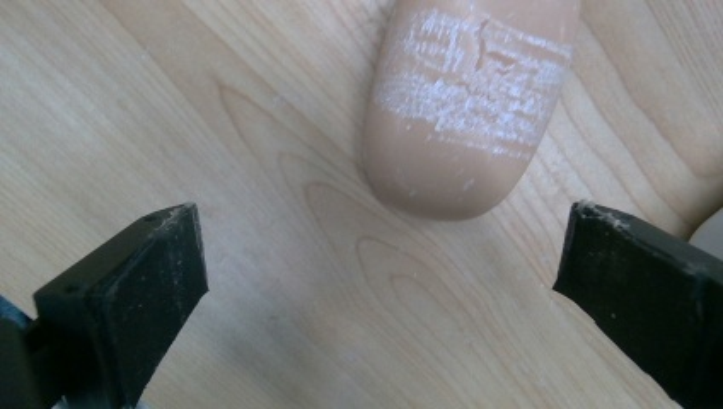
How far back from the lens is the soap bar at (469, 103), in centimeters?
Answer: 10.5 centimeters
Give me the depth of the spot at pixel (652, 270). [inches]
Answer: 2.6 inches
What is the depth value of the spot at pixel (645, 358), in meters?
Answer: 0.069 meters
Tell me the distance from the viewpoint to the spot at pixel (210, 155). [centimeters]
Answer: 13.7 centimeters
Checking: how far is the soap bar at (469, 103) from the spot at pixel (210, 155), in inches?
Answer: 3.7 inches
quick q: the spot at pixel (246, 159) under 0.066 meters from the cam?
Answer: No
